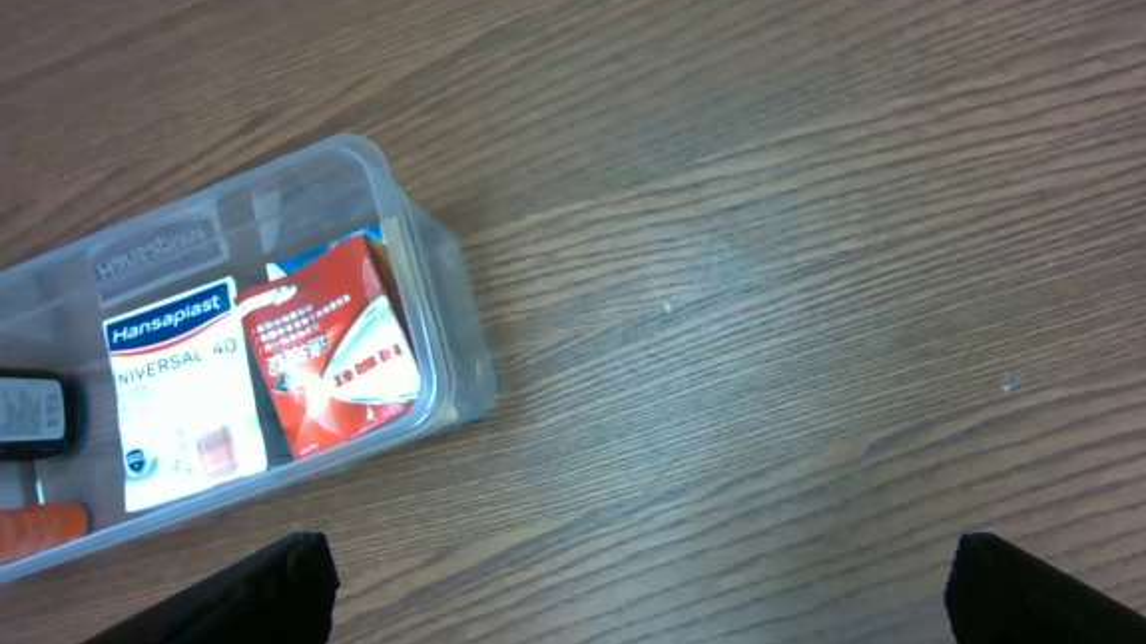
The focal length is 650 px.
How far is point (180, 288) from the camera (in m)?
0.344
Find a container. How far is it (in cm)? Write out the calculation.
Pixel: (272, 214)
Opposite edges: (158, 210), (257, 493)
Size in pixels = sqrt((257 - 158)^2 + (493 - 210)^2) = 300 px
True size ≈ 13.5 cm
Distance = focal length * true size / size in pixels = 650 * 13.5 / 300 = 29.2 cm
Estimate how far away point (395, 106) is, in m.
0.386
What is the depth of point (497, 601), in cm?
33.6
